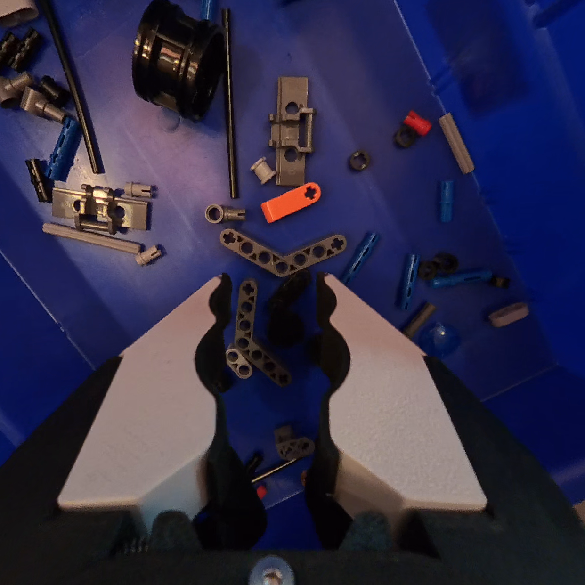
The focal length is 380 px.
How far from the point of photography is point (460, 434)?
0.07 metres

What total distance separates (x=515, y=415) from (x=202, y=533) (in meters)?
0.14

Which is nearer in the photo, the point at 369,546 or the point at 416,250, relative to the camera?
the point at 369,546

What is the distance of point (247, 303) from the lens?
0.538ft

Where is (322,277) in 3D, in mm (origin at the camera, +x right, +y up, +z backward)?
(11, 5, -140)

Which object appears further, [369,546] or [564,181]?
[564,181]

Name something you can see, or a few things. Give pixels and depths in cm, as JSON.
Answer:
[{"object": "grey V-shaped beam", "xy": [282, 255], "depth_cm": 15.7}, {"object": "small grey connector", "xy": [292, 445], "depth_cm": 17.3}, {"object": "bent grey beam", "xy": [245, 327], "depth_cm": 16.5}]

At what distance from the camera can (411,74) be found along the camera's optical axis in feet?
0.49

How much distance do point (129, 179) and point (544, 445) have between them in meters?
0.19

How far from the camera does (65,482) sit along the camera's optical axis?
0.06m

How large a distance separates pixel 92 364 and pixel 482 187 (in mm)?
183

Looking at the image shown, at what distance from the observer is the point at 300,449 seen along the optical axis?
0.575 ft

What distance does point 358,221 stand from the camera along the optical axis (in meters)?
0.16

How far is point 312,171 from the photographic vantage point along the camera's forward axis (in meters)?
0.16

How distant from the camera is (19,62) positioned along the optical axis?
0.14 metres

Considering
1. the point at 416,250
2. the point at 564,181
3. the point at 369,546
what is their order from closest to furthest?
the point at 369,546, the point at 564,181, the point at 416,250

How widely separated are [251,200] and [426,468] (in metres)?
0.12

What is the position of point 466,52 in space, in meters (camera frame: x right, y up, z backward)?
(0.054, 0.075, -0.128)
